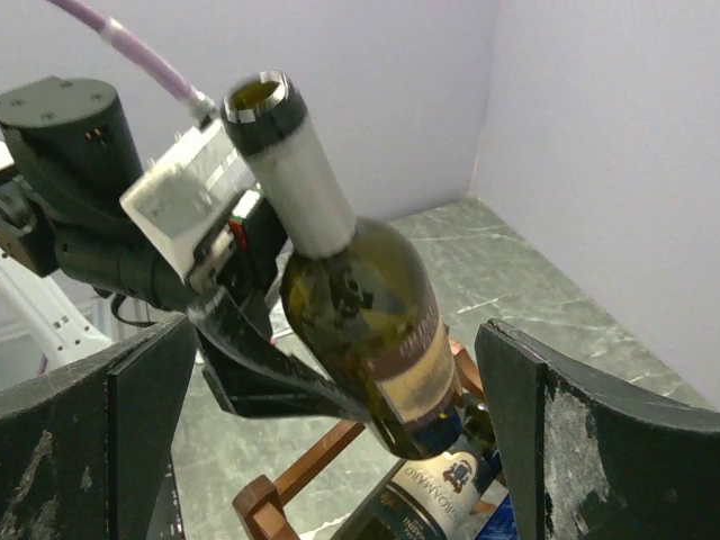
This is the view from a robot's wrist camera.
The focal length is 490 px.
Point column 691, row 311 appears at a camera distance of 67 cm.
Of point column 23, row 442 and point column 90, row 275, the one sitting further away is point column 90, row 275.
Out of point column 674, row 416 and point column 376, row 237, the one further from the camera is point column 376, row 237.
